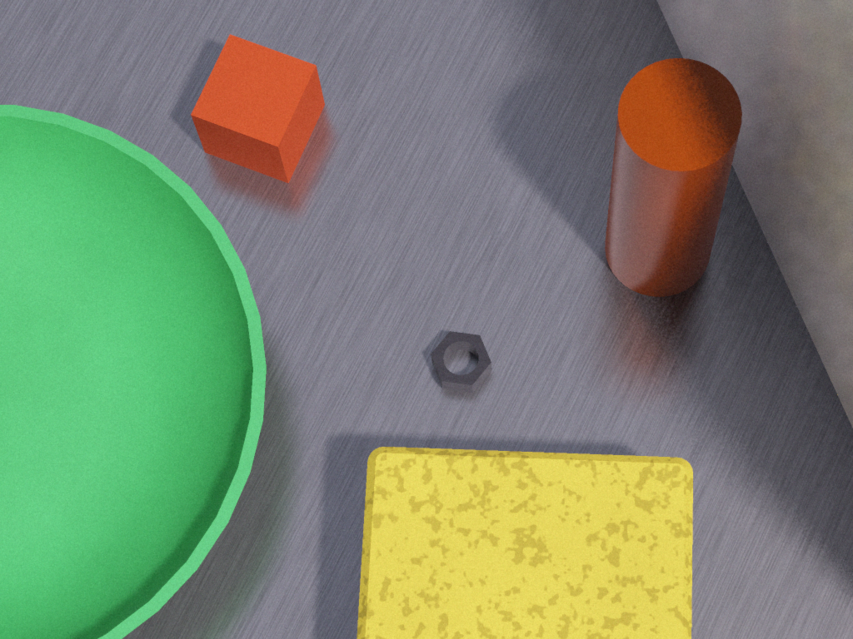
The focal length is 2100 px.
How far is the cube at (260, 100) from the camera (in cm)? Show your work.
Real span ~ 3.1 cm
Endpoints: (237, 164), (278, 52)
Span in the image = sqrt((278 - 237)**2 + (164 - 52)**2) = 119 px
Distance from the camera = focal length * real span / span in the image = 2100 * 3.1 / 119 = 54.7 cm
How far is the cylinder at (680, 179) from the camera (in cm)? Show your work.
Real span ~ 2.6 cm
Endpoints: (613, 164), (725, 190)
Span in the image = sqrt((725 - 613)**2 + (190 - 164)**2) = 115 px
Distance from the camera = focal length * real span / span in the image = 2100 * 2.6 / 115 = 47.5 cm
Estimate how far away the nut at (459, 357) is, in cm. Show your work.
Real span ~ 1.6 cm
Endpoints: (449, 332), (473, 392)
Span in the image = sqrt((473 - 449)**2 + (392 - 332)**2) = 65 px
Distance from the camera = focal length * real span / span in the image = 2100 * 1.6 / 65 = 51.7 cm
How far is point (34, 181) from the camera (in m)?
0.514
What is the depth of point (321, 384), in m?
0.513
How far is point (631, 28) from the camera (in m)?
0.539
